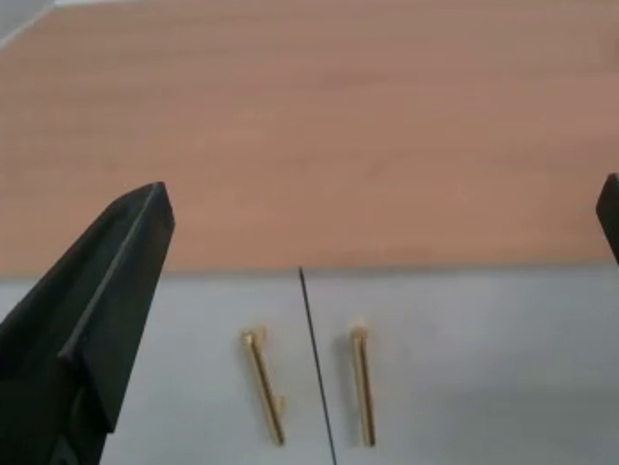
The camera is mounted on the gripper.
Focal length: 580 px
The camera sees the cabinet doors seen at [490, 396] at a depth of 496 mm.
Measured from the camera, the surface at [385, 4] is 774 mm away.
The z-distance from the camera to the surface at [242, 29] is 744 mm.
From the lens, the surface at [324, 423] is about 543 mm away.
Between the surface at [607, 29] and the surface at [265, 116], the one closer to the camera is the surface at [265, 116].
